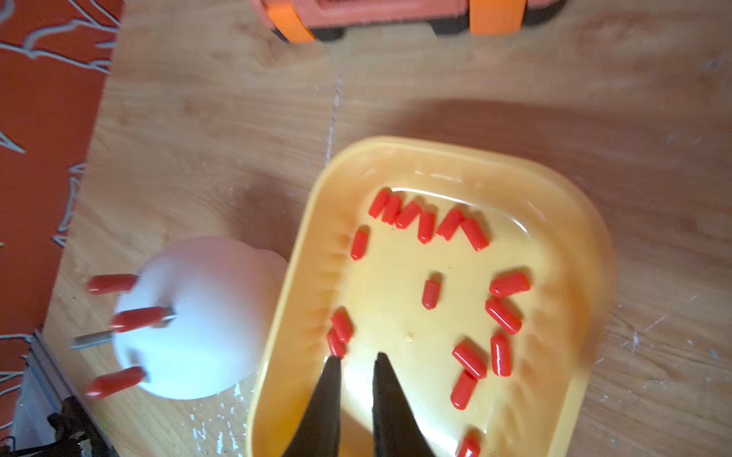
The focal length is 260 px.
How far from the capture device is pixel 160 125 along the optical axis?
1.310 ft

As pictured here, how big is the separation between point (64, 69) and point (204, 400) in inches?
24.67

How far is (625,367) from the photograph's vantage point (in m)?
0.151

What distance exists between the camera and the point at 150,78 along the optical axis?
430mm

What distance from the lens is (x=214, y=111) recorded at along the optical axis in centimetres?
34.6

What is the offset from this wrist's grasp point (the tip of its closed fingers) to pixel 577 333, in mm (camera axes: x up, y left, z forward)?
(-2, -110, 34)

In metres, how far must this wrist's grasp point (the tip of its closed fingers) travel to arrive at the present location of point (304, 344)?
0.131

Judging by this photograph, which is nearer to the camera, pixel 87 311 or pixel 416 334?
pixel 416 334

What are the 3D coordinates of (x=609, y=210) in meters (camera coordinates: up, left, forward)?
(0.007, -0.158, 0.161)

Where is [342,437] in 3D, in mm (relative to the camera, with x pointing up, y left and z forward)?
(-170, 13, 218)

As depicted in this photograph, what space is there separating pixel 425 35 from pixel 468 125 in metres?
0.092

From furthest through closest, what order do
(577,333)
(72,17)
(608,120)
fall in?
1. (72,17)
2. (608,120)
3. (577,333)

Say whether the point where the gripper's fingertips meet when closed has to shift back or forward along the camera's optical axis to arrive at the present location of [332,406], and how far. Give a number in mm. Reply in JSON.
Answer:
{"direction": "back", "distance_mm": 25}

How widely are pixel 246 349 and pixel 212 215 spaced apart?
0.195 m

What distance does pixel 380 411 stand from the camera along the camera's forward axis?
69 millimetres

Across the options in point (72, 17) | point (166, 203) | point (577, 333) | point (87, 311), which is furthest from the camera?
point (72, 17)

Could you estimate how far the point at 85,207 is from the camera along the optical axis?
48.2cm

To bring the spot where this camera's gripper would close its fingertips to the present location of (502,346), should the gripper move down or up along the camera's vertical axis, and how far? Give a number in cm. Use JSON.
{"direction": "down", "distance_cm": 2.6}

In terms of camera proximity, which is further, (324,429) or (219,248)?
(219,248)

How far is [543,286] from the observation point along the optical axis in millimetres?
167

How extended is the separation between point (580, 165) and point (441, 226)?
9.6 cm

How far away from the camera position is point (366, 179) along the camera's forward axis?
0.204 metres

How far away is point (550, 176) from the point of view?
11.9 cm

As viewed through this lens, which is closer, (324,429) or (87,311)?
(324,429)

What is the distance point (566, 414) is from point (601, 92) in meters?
0.185

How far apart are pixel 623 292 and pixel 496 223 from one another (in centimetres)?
7.8

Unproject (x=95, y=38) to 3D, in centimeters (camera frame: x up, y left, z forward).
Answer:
(34.2, 52.4, 50.8)
